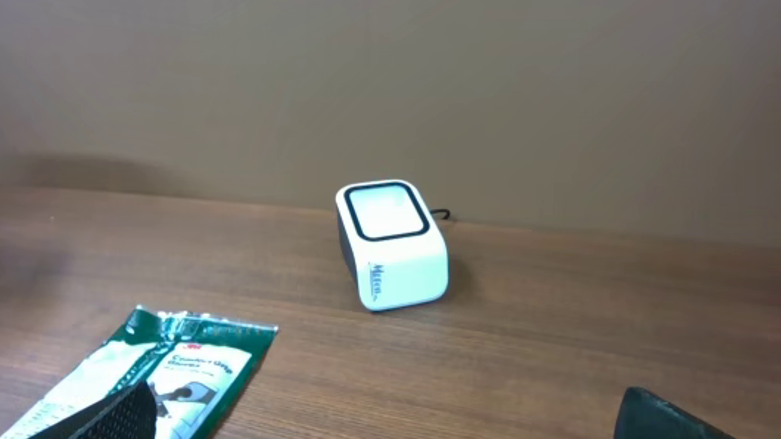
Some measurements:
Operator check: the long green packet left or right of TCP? Left
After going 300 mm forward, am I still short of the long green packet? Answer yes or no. No
